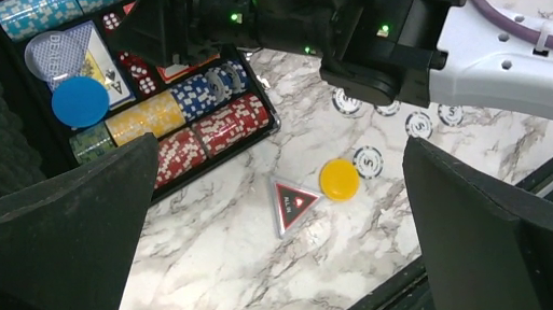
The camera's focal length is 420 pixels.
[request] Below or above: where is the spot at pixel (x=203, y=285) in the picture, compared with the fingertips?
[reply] Below.
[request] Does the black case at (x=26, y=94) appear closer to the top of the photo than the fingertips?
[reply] Yes.
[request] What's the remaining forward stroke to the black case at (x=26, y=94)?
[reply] About 6.5 inches.
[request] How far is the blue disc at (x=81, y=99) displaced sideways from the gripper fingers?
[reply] Left 8.0 inches.
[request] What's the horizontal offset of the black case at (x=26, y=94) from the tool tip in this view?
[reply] Left 9.5 inches.
